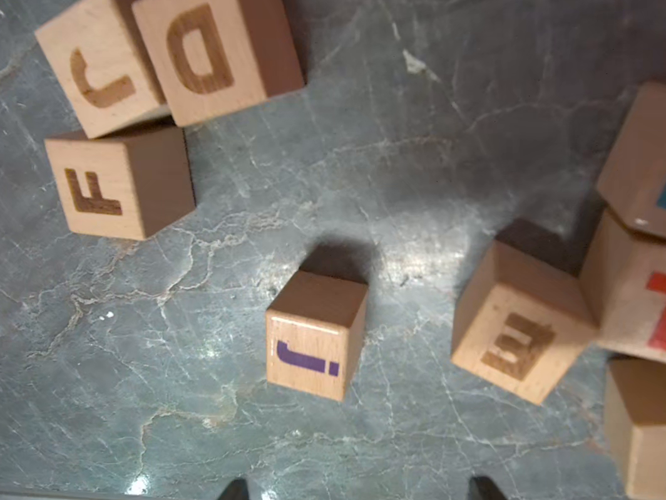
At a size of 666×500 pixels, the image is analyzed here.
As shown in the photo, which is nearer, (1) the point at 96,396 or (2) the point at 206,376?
(2) the point at 206,376

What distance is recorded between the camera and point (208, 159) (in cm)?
15.7

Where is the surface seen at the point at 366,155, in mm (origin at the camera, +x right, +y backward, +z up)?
(11, -140, 29)

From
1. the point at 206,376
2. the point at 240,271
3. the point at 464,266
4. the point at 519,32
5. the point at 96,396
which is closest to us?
the point at 519,32

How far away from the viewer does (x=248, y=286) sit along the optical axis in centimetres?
17.5

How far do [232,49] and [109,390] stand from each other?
0.623 feet

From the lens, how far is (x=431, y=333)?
158 mm

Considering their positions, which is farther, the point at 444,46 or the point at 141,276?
the point at 141,276

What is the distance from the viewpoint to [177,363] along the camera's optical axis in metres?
0.206

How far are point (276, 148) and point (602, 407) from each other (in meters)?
0.148

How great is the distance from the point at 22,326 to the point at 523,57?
0.257 meters

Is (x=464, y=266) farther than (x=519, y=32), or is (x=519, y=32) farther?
(x=464, y=266)

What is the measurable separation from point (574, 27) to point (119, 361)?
0.748ft

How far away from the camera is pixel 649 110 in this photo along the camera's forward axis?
0.101 m

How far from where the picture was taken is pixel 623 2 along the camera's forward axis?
0.348ft

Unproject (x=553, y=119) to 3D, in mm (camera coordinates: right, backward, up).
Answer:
(64, -121, 35)

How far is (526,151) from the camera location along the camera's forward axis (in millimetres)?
126

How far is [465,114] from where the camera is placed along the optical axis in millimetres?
127

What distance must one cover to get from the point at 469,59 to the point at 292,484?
19.8 centimetres

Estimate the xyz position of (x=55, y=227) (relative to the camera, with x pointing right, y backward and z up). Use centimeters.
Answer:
(-12.2, -19.4, 0.9)

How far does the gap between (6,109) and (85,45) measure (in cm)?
8.2

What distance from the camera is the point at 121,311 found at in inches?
7.97

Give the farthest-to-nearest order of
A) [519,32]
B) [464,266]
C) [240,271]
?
1. [240,271]
2. [464,266]
3. [519,32]
